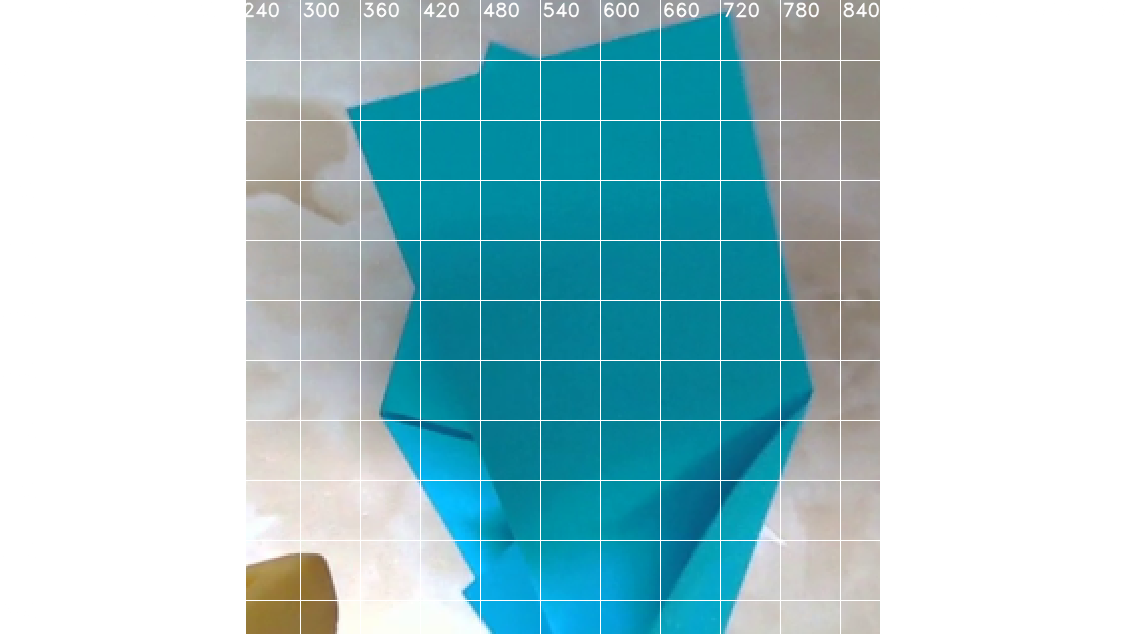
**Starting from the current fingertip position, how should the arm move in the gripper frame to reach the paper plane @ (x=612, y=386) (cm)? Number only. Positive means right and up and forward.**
(0.0, 0.3, 5.4)

